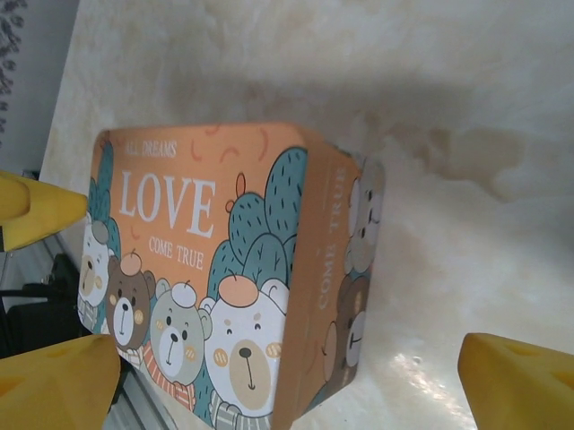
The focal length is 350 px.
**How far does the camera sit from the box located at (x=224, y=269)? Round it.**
6 inches

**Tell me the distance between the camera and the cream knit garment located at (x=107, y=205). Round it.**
not in view

